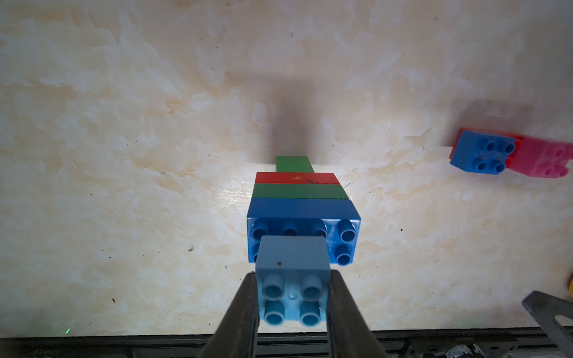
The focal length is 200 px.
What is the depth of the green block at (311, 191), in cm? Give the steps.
Actual size ≈ 6.2 cm
Edge pixels: (253, 190), (344, 192)
Size in pixels = √((344 − 253)² + (192 − 190)²) = 91 px
Depth = focal length × actual size ÷ size in pixels = 200 × 6.2 ÷ 91 = 13.6 cm
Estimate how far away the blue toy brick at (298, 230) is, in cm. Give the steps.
Actual size ≈ 6.1 cm
Edge pixels: (247, 229), (358, 233)
Size in pixels = √((358 − 247)² + (233 − 229)²) = 111 px
Depth = focal length × actual size ÷ size in pixels = 200 × 6.1 ÷ 111 = 11.0 cm
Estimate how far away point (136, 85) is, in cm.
16.7
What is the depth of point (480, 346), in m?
0.332
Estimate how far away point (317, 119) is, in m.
0.189
